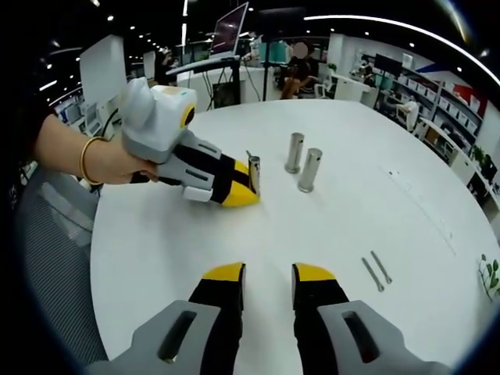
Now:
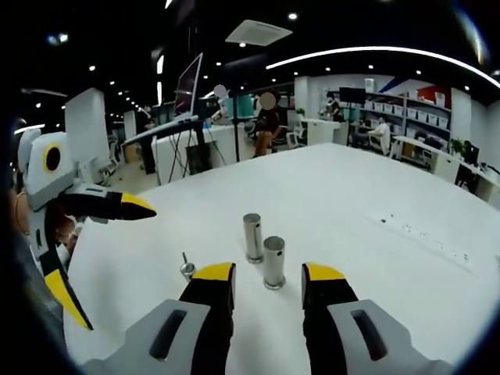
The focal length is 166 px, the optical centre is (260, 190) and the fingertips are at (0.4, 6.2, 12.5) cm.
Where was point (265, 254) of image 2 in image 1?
[302, 165]
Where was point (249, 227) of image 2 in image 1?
[294, 143]
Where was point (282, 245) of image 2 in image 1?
[321, 155]
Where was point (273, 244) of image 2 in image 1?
[314, 152]
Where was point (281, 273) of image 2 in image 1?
[312, 182]
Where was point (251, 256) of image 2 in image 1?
[290, 167]
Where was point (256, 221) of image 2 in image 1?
[301, 138]
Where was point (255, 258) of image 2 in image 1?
[292, 169]
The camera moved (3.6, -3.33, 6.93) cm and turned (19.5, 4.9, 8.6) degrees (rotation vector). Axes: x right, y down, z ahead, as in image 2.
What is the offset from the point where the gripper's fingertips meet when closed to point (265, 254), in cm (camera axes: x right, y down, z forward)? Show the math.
Same point in image 1: (302, 165)
Lens distortion: too large to triangulate
Depth by eye ≈ 14.3 cm
Right of the camera ≈ 0.4 cm
Down from the camera ≈ 5.9 cm
Offset = (right, down, depth) − fingertips = (0.4, 5.9, 14.3) − (0.4, 6.2, 12.5) = (0.0, -0.3, 1.8) cm
Between the fingers? no
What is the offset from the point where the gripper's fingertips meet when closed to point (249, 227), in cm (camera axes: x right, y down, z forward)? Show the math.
Same point in image 1: (294, 143)
Lens distortion: too large to triangulate
Depth by eye ≈ 17.5 cm
Right of the camera = (x − centre x) × depth ÷ focal length = (249 − 260) × 17.5 ÷ 166 = -1.2 cm
Down from the camera = (y − centre y) × depth ÷ focal length = (227 − 190) × 17.5 ÷ 166 = 3.9 cm
Offset = (right, down, depth) − fingertips = (-1.2, 3.9, 17.5) − (0.4, 6.2, 12.5) = (-1.6, -2.3, 5.0) cm
Between the fingers? no
